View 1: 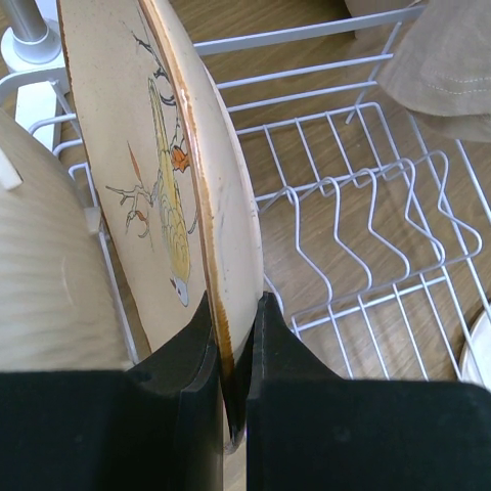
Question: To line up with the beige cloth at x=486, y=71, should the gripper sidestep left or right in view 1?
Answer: right

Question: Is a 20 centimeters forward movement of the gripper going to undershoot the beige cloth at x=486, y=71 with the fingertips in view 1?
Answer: No.

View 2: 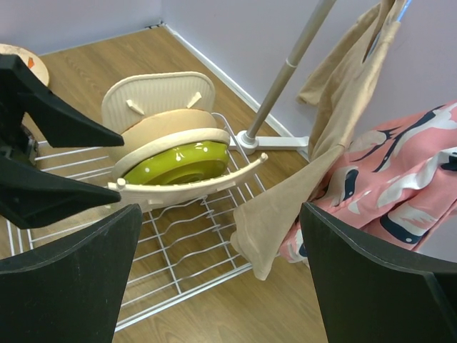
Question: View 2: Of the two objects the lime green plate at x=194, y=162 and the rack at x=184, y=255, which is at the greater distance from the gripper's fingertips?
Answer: rack

